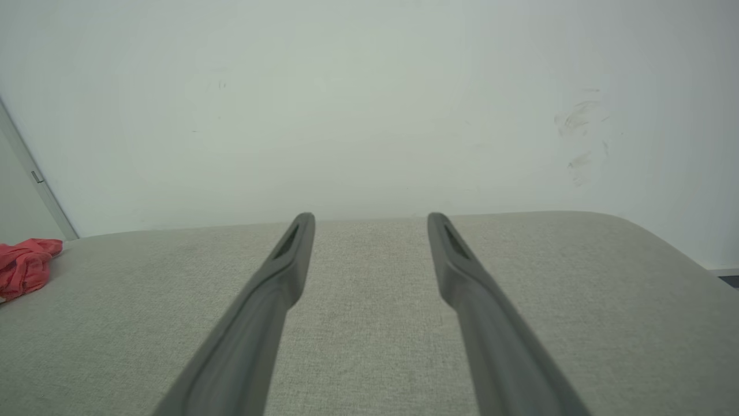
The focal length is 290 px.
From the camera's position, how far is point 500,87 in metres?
0.558

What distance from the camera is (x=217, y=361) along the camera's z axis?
0.058 metres

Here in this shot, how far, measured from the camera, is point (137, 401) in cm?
22.2

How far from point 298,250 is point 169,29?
753 mm

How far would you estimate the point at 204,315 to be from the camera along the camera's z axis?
30.2 centimetres

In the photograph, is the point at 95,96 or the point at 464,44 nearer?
the point at 464,44

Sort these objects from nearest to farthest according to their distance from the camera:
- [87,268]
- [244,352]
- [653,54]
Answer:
[244,352]
[87,268]
[653,54]

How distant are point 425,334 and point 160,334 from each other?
0.269 meters

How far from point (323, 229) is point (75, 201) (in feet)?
2.855

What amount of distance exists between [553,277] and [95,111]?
102.2cm

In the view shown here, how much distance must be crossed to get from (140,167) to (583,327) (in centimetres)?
95.9

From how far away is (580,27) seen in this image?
1.643ft

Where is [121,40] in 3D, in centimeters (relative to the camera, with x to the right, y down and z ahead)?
(-55.7, -37.4, 60.7)

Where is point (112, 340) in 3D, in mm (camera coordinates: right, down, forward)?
(-267, 141, 281)

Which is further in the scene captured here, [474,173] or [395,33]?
[474,173]

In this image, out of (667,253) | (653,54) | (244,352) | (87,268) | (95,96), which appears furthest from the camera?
(95,96)

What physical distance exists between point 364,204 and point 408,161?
151 millimetres

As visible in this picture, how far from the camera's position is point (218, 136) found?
2.201 feet

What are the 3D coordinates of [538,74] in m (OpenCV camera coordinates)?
(0.334, -0.256, 0.540)

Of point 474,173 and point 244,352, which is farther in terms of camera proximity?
point 474,173

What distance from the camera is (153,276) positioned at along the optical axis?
383 millimetres

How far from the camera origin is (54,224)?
2.648ft

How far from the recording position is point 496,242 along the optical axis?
1.247 feet
